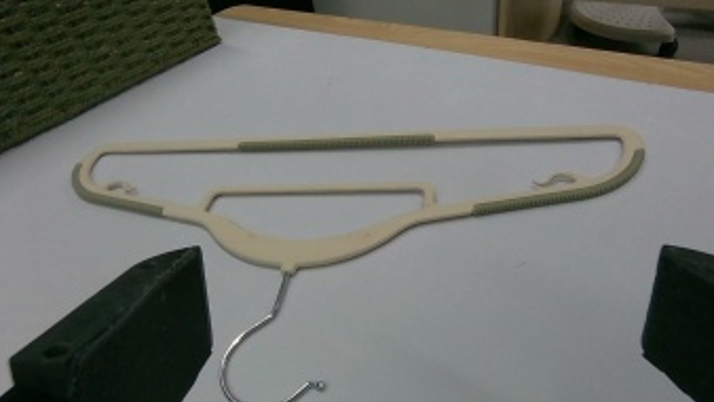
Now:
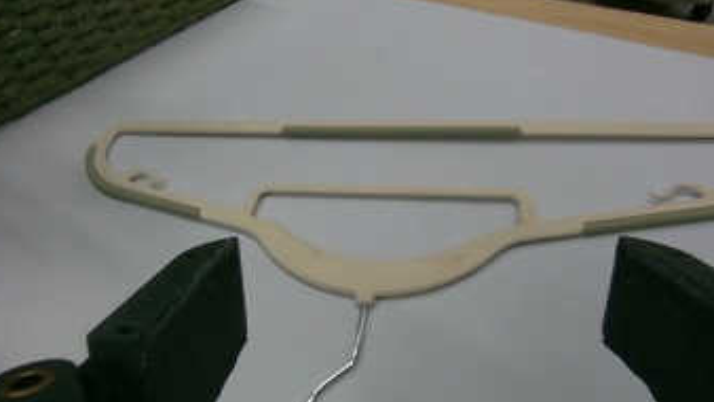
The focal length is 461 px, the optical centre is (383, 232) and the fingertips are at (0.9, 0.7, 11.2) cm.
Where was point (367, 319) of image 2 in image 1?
[289, 284]
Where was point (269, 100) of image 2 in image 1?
[231, 123]
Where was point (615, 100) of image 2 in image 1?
[519, 111]
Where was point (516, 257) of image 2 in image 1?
[419, 233]
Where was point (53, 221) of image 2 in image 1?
[41, 223]
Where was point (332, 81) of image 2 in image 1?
[286, 106]
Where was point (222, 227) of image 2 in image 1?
[180, 221]
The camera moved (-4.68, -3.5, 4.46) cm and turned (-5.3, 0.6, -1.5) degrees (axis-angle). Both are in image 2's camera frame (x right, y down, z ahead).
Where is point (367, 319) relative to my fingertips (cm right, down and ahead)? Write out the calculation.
In image 1: (289, 284)
Lens distortion: small
Without the rotation = (289, 284) rotated by (5.3, -0.6, 1.5) degrees = (284, 239)
Shift in x = 284 - 367 = -83 px
Pixels from centre = 284 - 383 = -99 px
Depth = (focal length × move right - pixels from centre × move ahead) / shift = (461 × (-4.68) - (-99) × 4.46) / (-83) = (-2157.48 - (-441.54)) / (-83) = -1715.94 / (-83) = 20.7 cm
Right of the camera = (x - centre x) × depth / focal length = (367 - 383) × 20.7 / 461 = -0.7 cm
Down from the camera = (y - centre y) × depth / focal length = (319 - 232) × 20.7 / 461 = 3.9 cm
From the fingertips = (right, down, depth) - fingertips = (-0.7, 3.9, 20.7) - (0.9, 0.7, 11.2) = (-1.6, 3.2, 9.5) cm
Between the fingers? no
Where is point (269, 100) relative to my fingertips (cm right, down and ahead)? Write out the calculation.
In image 1: (231, 123)
Lens distortion: small
Without the rotation = (231, 123) rotated by (5.3, -0.6, 1.5) degrees = (225, 72)
Shift in x = 225 - 269 = -44 px
Pixels from centre = 225 - 383 = -158 px
Depth = (focal length × move right - pixels from centre × move ahead) / shift = (461 × (-4.68) - (-158) × 4.46) / (-44) = (-2157.48 - (-704.68)) / (-44) = -1452.8 / (-44) = 33.0 cm
Right of the camera = (x - centre x) × depth / focal length = (269 - 383) × 33.0 / 461 = -8.2 cm
Down from the camera = (y - centre y) × depth / focal length = (100 - 232) × 33.0 / 461 = -9.4 cm
From the fingertips = (right, down, depth) - fingertips = (-8.2, -9.4, 33.0) - (0.9, 0.7, 11.2) = (-9.1, -10.1, 21.8) cm
Between the fingers? no
